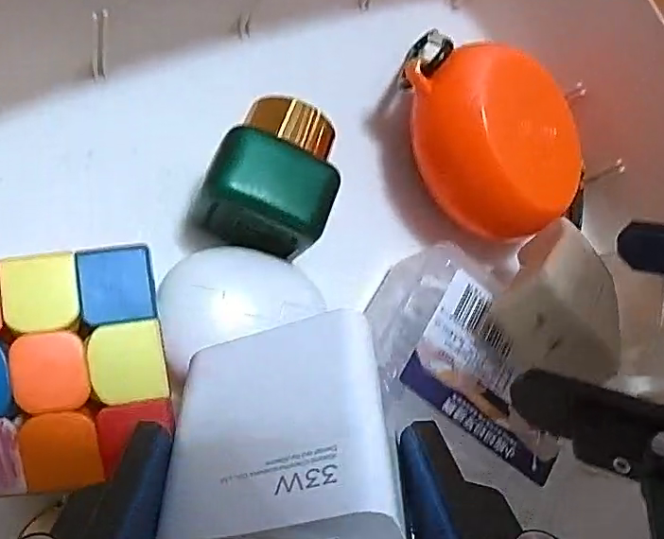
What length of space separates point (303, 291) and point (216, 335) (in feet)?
0.104

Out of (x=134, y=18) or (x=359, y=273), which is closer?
(x=134, y=18)

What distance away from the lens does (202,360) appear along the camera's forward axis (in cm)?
12.9

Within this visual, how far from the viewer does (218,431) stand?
0.108 m

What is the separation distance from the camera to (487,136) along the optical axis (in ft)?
0.609

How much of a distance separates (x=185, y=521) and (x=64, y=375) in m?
0.046

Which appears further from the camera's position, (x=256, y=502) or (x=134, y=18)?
(x=134, y=18)

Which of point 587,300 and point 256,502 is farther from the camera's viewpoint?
point 587,300

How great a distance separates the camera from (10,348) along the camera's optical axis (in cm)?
11.4

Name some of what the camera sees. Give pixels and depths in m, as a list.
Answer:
- white charger (286, 442): 0.101 m

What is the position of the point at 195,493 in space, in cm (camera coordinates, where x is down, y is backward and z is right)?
(4.1, -9.8, -2.4)

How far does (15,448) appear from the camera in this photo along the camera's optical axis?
0.359ft

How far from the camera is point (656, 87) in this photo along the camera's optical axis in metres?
0.199

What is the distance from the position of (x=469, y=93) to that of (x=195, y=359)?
0.127 meters

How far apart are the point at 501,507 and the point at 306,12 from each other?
0.192 meters

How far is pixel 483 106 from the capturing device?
18.8 cm

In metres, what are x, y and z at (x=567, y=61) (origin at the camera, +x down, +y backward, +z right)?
(-0.091, -0.230, 0.105)

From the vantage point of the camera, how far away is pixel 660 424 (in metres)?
0.113
